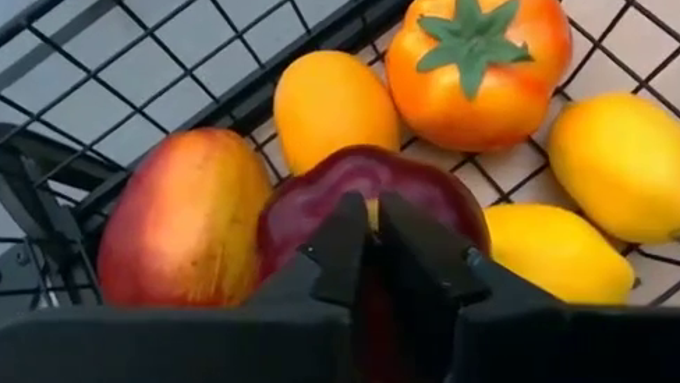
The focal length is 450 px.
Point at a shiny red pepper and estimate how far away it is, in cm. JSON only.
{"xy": [368, 170], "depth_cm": 12.5}
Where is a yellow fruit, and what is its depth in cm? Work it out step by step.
Location: (630, 165)
Opposite edges: (586, 212), (677, 121)
Span in the image = sqrt((677 - 586)^2 + (212 - 121)^2) = 129 px
Physical span: about 4.7 cm
Distance from the camera = focal length * physical span / span in the image = 450 * 4.7 / 129 = 16.4 cm
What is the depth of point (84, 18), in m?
1.473
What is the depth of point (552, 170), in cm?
21.4
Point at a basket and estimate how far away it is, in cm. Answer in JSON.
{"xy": [52, 163], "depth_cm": 25.2}
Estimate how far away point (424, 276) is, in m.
0.072
